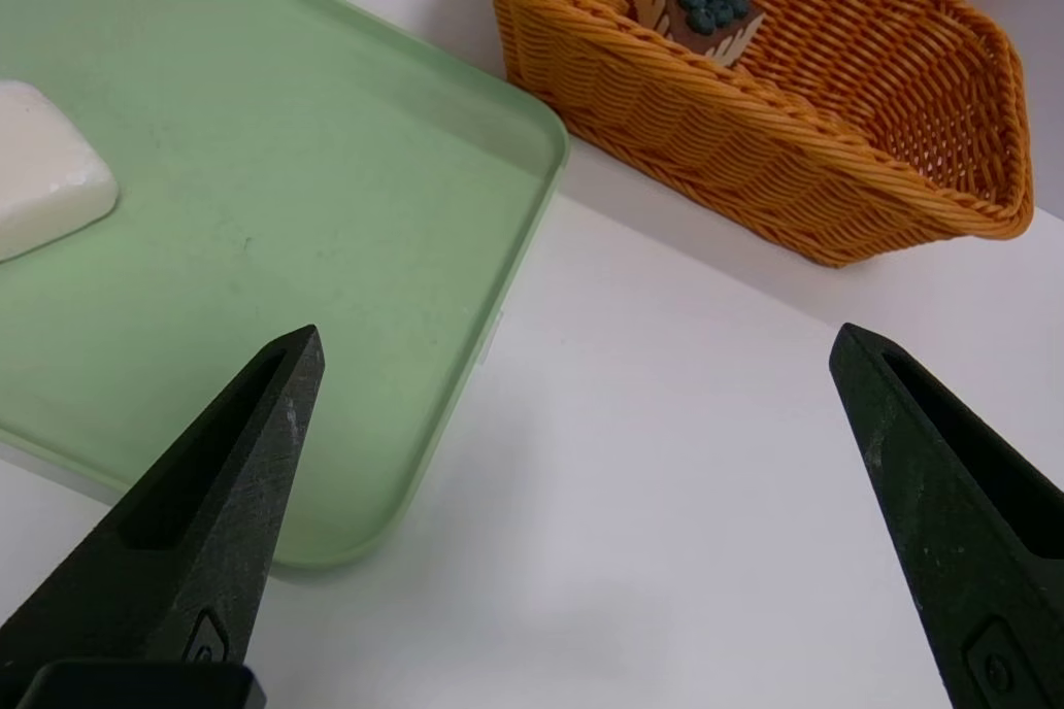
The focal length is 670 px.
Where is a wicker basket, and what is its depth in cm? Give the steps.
Location: (778, 156)
Edge pixels: (574, 133), (1030, 133)
Apparent span = 1030 - 574 = 456 px
Real span: about 23.1 cm
Distance from the camera = focal length * real span / apparent span = 670 * 23.1 / 456 = 33.9 cm
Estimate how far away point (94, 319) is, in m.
0.250
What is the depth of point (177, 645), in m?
0.068
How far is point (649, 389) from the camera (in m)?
0.308
